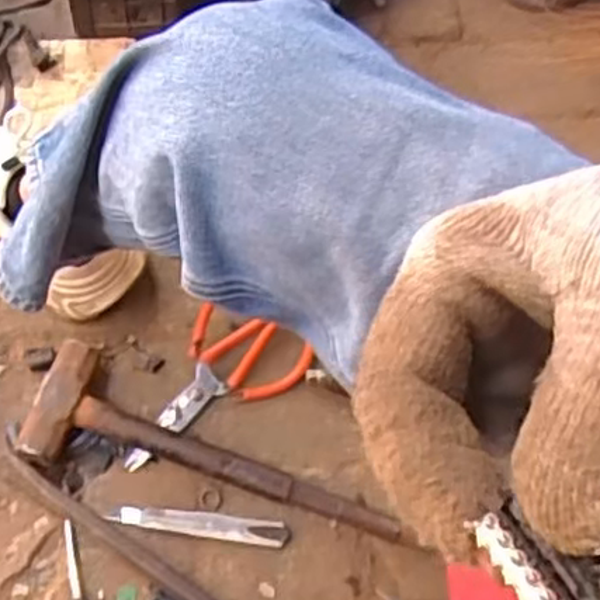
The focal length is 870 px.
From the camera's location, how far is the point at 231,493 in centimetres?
75.6

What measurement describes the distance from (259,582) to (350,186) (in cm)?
44.0

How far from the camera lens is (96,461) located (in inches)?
29.81

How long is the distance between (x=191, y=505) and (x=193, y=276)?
0.366 m

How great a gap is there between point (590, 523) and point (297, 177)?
24.3 cm

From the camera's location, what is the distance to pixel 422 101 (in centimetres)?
41.0

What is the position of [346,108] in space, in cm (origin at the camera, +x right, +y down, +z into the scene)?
(2.1, -8.8, 39.2)

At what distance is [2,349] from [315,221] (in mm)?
465

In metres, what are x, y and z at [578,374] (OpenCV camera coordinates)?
(0.057, 0.014, 0.190)

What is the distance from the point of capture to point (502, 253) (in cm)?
21.8

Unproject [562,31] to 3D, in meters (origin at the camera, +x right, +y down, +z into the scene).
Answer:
(0.308, -0.316, 1.006)

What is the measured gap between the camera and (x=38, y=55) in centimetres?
85.3

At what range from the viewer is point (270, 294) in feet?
1.512

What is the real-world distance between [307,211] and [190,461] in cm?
39.7

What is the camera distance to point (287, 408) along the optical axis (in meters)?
0.789

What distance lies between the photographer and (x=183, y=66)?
1.291 feet

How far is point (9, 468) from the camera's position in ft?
2.414

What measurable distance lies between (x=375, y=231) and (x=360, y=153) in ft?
0.120
